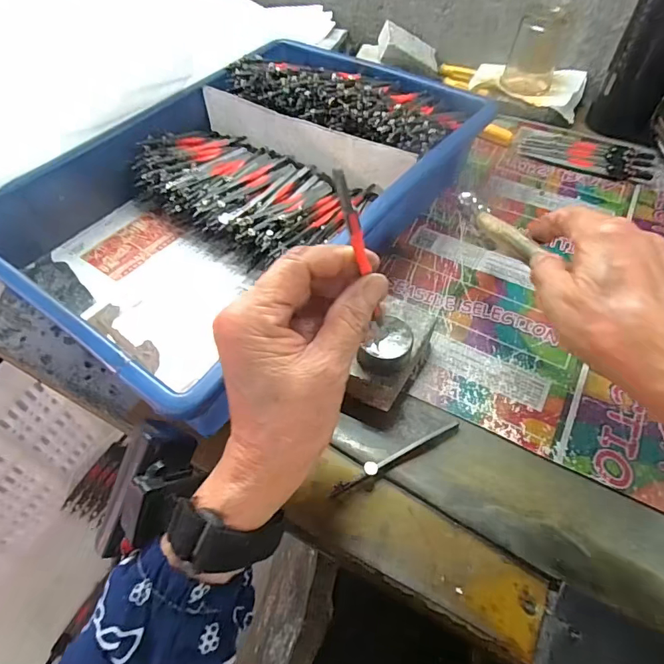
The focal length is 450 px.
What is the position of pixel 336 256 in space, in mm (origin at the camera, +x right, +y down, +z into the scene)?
(2, -36, 211)

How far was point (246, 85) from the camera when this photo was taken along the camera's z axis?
46.5 centimetres

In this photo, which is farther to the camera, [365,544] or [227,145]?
[227,145]

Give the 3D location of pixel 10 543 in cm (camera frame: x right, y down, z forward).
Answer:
(-41.3, 27.1, 56.1)

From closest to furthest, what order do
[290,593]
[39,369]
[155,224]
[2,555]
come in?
[39,369] → [155,224] → [290,593] → [2,555]

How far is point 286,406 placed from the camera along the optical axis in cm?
19.4

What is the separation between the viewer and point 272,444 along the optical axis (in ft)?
0.64

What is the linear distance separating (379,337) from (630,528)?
0.627ft

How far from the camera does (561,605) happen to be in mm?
253

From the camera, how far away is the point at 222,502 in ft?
0.66

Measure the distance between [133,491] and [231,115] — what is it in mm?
391

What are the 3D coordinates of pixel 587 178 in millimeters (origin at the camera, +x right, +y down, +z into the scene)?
(273, -165, 491)

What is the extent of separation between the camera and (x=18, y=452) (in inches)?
20.77

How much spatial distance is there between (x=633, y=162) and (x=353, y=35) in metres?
0.42

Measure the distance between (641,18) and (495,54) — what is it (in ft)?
0.57

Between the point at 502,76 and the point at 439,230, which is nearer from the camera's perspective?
the point at 439,230

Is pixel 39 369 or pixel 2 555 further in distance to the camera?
pixel 2 555

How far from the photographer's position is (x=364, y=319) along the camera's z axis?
21.5 centimetres

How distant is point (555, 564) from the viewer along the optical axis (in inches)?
10.38

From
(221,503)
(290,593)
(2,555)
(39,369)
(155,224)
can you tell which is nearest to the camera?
(221,503)

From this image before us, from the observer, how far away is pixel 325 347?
8.08 inches

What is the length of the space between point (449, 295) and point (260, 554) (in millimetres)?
260

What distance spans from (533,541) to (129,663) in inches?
8.78
